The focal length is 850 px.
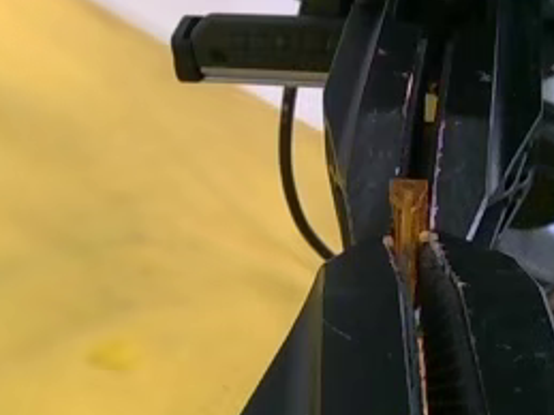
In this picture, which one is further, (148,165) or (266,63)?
(148,165)

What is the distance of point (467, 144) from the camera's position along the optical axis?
122mm

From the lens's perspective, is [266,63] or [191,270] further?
[191,270]

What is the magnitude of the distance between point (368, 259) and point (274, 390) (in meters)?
0.020

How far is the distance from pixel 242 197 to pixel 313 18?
0.239 metres

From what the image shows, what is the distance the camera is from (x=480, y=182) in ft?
0.386

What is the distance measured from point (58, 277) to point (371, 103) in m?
0.200

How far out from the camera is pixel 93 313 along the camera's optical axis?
0.987 ft

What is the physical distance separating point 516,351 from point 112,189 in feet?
0.989

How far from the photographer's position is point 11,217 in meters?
0.314

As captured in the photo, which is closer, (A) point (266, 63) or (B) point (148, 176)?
(A) point (266, 63)

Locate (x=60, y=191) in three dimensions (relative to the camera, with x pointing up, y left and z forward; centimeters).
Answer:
(0.7, 8.5, 34.0)

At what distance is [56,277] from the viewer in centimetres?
30.5

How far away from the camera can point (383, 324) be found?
0.072 meters

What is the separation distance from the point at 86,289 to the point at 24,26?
166 millimetres

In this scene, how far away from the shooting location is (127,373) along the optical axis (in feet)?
0.948

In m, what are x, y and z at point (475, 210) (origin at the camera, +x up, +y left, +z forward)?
(0.000, -0.027, 0.115)

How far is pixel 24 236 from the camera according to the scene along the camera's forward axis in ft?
1.020

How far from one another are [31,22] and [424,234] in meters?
0.367

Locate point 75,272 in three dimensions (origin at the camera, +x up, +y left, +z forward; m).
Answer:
(-0.023, 0.073, 0.312)

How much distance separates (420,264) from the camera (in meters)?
0.091
